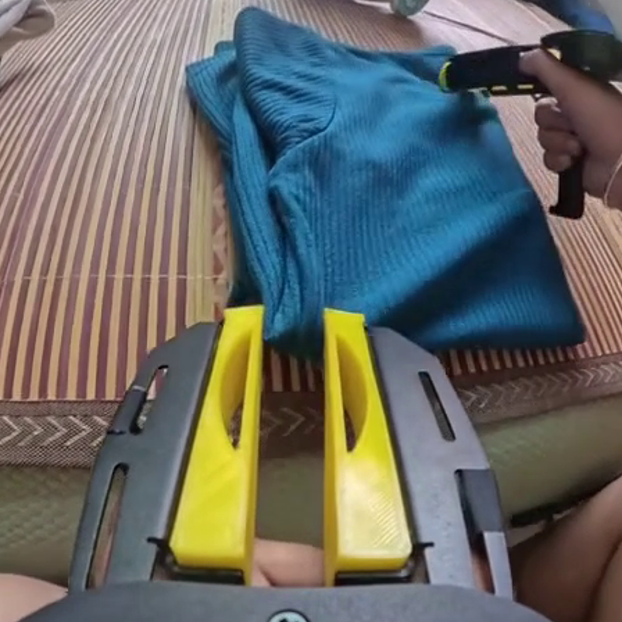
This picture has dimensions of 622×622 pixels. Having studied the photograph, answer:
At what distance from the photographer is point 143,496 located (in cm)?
6.6

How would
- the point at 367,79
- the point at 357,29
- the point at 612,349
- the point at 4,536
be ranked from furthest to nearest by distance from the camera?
the point at 357,29 > the point at 367,79 > the point at 612,349 > the point at 4,536

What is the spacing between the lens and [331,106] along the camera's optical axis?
28.4 cm

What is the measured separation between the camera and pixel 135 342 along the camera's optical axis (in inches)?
8.16

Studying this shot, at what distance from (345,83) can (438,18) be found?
538mm

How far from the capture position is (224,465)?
0.243ft

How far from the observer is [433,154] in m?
0.30

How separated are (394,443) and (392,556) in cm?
2.5

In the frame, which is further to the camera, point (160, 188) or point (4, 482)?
point (160, 188)

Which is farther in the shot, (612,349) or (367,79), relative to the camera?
(367,79)

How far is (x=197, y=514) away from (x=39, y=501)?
0.17 metres

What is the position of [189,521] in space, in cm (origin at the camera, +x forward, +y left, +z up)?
(6.4, 2.2, -3.9)

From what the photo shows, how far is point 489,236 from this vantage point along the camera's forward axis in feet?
0.83

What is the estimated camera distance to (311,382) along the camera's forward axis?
0.22m

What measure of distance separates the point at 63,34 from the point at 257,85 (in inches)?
13.86

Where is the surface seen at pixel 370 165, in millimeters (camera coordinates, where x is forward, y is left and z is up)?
(264, -42, 102)

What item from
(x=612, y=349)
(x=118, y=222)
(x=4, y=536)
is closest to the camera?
(x=4, y=536)

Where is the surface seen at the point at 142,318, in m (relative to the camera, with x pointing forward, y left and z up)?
(0.214, 0.098, -0.004)

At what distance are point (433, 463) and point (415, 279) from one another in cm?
16.2

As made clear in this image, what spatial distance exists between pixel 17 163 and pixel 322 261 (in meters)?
0.26

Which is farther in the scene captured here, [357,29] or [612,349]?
[357,29]

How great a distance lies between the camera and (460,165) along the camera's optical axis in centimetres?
29.4

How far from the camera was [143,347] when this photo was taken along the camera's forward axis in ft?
0.68
